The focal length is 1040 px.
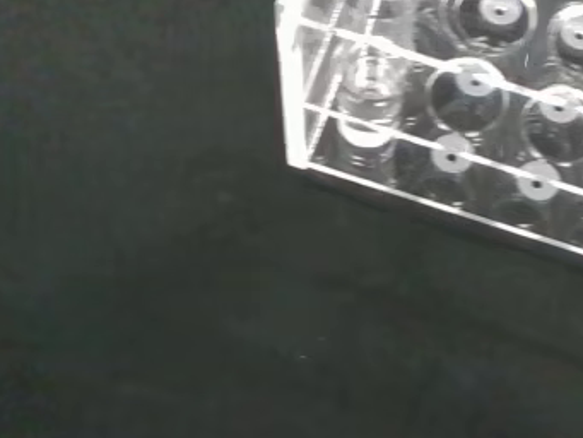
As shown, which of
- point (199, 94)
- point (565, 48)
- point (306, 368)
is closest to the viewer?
point (565, 48)

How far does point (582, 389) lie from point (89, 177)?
0.14 meters

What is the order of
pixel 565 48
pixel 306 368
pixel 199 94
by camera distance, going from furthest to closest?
pixel 199 94 > pixel 306 368 > pixel 565 48

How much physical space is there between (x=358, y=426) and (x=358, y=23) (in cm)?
9.7

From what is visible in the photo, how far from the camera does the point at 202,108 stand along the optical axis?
0.950 ft

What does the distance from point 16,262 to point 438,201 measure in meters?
0.11

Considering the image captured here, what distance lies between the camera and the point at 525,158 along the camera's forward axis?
248 millimetres

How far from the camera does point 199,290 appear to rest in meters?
0.27

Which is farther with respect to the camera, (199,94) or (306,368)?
(199,94)

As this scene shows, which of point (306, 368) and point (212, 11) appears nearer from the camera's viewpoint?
point (306, 368)

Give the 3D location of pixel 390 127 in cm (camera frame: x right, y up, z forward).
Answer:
(2.4, 2.3, 25.7)

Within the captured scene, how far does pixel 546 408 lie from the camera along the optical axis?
254 millimetres

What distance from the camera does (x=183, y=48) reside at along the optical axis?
0.30 meters

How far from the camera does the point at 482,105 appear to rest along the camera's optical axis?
0.25 metres

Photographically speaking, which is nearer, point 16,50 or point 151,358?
point 151,358

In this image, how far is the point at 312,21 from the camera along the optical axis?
0.22 meters

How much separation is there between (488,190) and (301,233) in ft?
0.17

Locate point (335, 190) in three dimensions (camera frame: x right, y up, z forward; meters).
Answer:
(0.012, 0.008, 0.279)

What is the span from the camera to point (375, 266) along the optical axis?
0.887 ft

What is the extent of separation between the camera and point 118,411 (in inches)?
10.15

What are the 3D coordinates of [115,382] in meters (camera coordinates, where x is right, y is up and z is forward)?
(-0.043, -0.040, 0.261)

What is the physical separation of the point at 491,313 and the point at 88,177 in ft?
0.37
